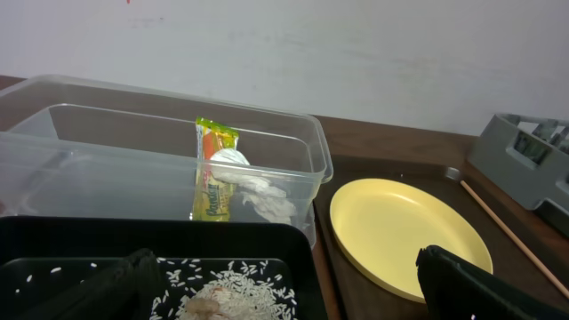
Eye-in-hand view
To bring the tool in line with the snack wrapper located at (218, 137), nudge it left.
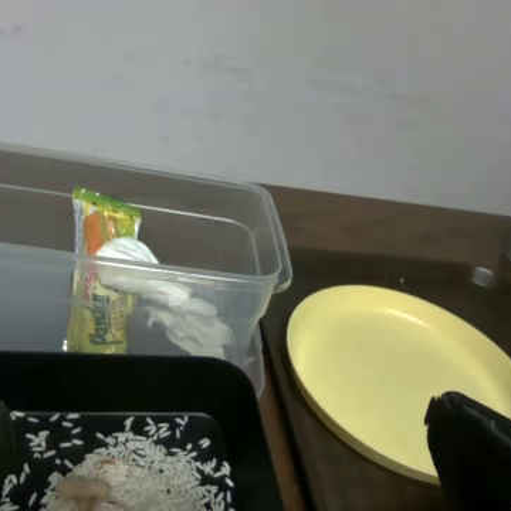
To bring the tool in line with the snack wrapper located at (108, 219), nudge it left.
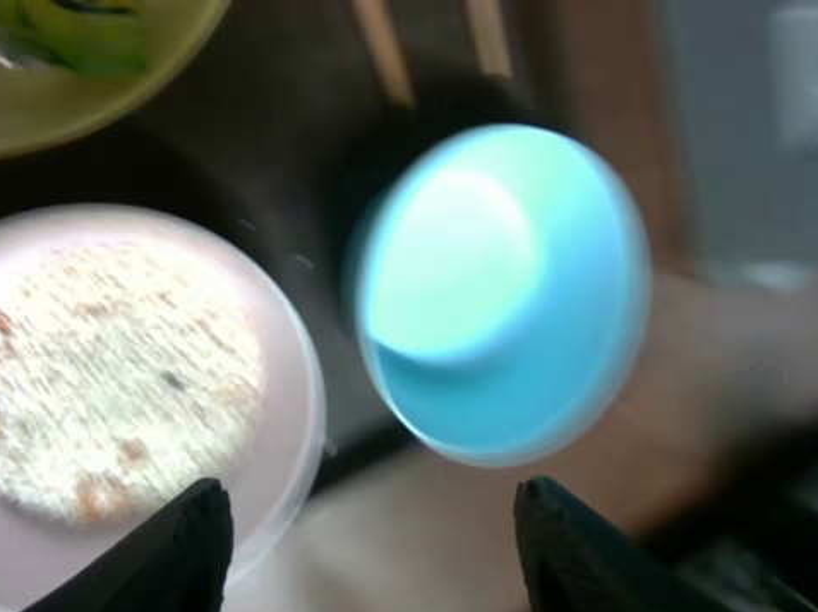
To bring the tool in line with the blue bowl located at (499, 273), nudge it right.
